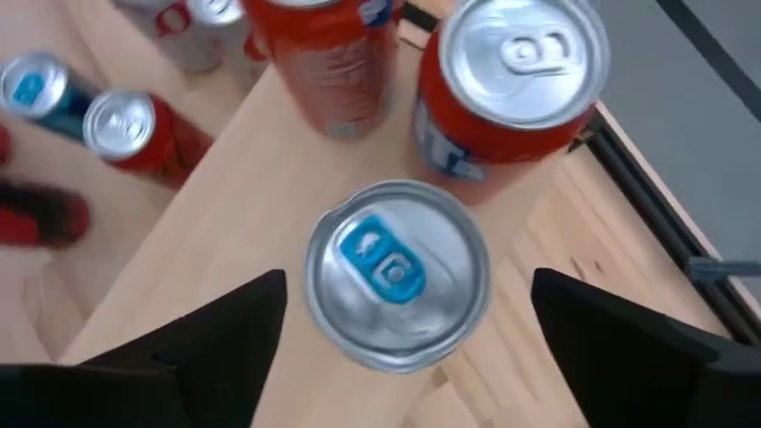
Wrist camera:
<question>Would the silver can near 236,39 remain out ahead of the end effector after it moves 10 cm forward? (yes/no)</question>
<answer>yes</answer>
<question>Would the silver-and-blue can near 49,94 remain out ahead of the end effector after it moves 10 cm forward? (yes/no)</question>
<answer>yes</answer>
<question>Would the red can near 140,137 remain out ahead of the end effector after it moves 8.8 cm forward? (yes/no)</question>
<answer>yes</answer>
<question>Left or right of the claw is the red can near 140,137? Answer in a sentence.</question>
<answer>The side of the gripper that the red can near 140,137 is on is the left.</answer>
